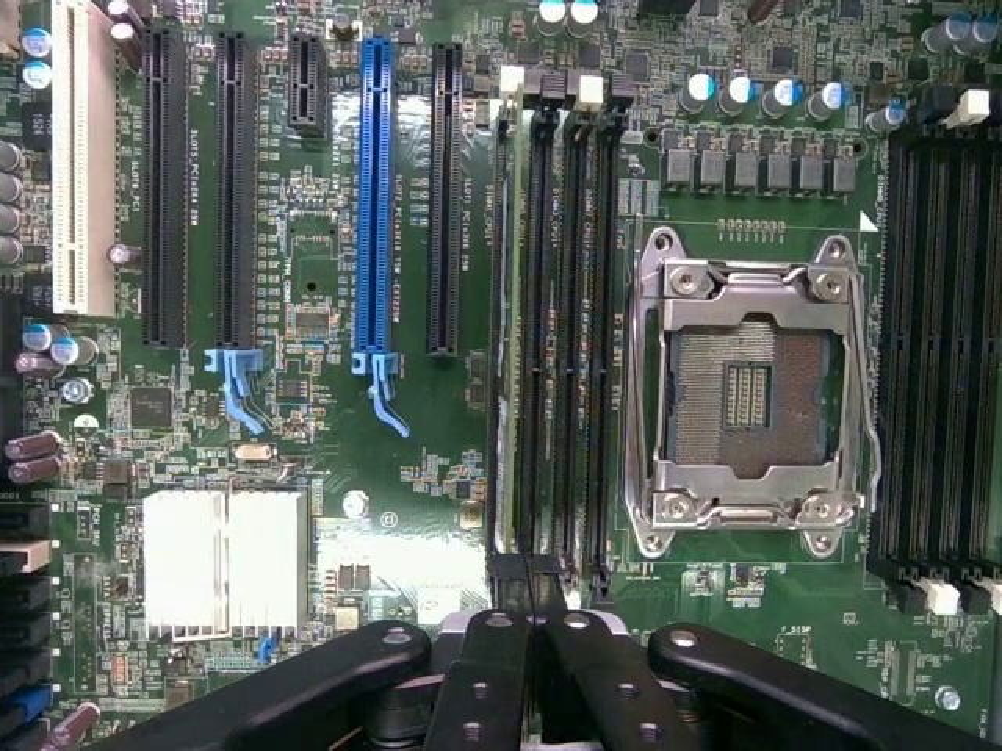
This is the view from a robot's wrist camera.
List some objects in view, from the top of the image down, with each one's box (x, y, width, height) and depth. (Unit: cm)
1. white PCI slot: [52, 0, 64, 316]; 16.6 cm
2. green computer motherboard: [0, 0, 1002, 738]; 18.6 cm
3. cylindrical capacitor: [921, 13, 50, 40]; 18.7 cm
4. black PCIe slot: [141, 28, 47, 319]; 17.5 cm
5. black RAM slot: [287, 31, 42, 107]; 17.5 cm
6. black PCIe slot: [214, 33, 43, 316]; 17.5 cm
7. blue PCIe slot: [351, 38, 58, 399]; 17.5 cm
8. black PCIe slot: [426, 44, 36, 313]; 18.5 cm
9. cylindrical capacitor: [678, 72, 37, 42]; 18.2 cm
10. cylindrical capacitor: [717, 75, 36, 42]; 18.3 cm
11. cylindrical capacitor: [806, 83, 39, 39]; 18.5 cm
12. cylindrical capacitor: [108, 243, 34, 25]; 17.1 cm
13. cylindrical capacitor: [22, 322, 47, 30]; 17.4 cm
14. cylindrical capacitor: [50, 335, 49, 31]; 17.5 cm
15. cylindrical capacitor: [59, 377, 35, 28]; 18.1 cm
16. cylindrical capacitor: [5, 430, 58, 32]; 17.9 cm
17. cylindrical capacitor: [8, 455, 58, 30]; 18.0 cm

